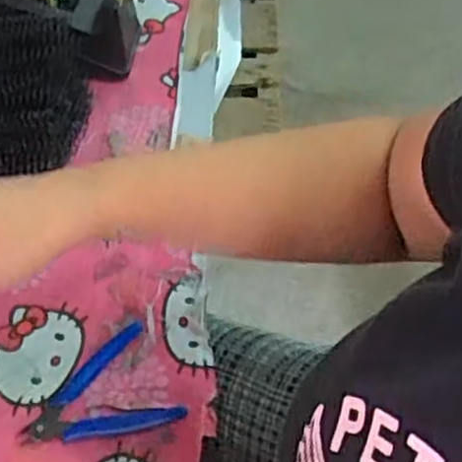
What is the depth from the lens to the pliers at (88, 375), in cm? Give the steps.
Edges: (142, 322), (26, 442)
Actual size across the line of sight ≈ 12.8 cm
Size in the image = √((142 - 26)² + (442 - 322)²) = 167 px
Focal length ≈ 750 px
Distance = focal length × actual size / size in the image = 750 × 12.8 / 167 = 57.5 cm
